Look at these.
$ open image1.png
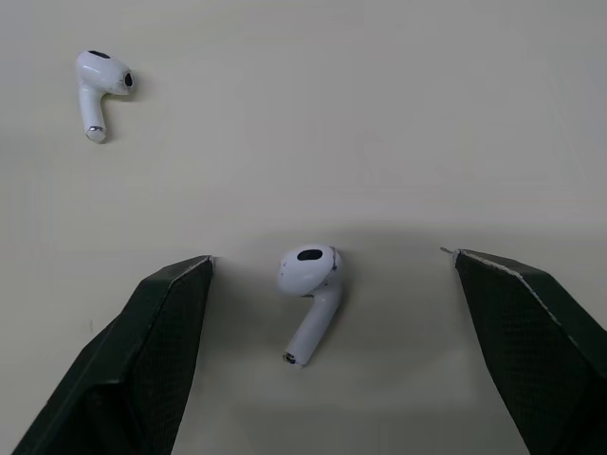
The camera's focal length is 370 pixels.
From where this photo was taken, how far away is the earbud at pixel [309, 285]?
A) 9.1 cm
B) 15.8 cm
A
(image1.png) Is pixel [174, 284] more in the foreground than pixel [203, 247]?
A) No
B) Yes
B
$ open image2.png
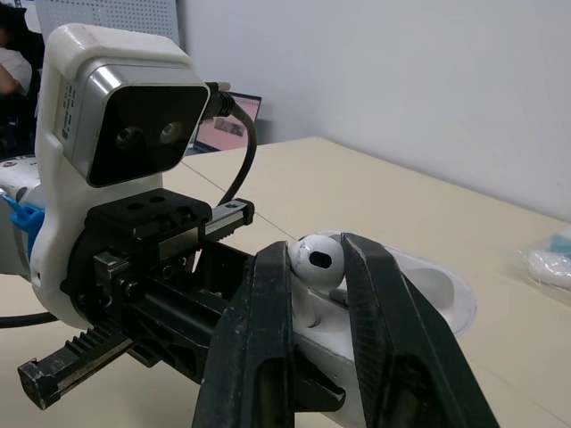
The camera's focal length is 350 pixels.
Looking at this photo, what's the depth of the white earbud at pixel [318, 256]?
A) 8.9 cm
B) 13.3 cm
A
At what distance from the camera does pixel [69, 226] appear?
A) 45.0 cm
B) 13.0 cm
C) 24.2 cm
B
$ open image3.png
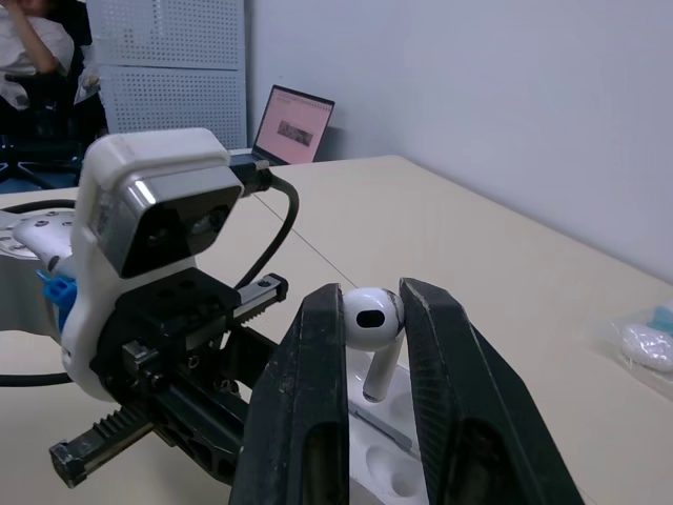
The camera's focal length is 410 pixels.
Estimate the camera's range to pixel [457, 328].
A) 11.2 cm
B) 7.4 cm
B
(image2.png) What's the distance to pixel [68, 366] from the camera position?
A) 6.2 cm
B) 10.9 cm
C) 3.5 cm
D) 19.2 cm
B
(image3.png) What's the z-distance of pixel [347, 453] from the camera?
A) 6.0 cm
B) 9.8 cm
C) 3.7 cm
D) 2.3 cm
A
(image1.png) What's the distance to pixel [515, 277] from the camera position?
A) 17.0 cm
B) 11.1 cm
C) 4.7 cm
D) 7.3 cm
D
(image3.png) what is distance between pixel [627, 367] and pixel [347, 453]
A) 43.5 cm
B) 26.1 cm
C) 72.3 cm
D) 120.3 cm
A
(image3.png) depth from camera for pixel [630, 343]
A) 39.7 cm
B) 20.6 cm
A
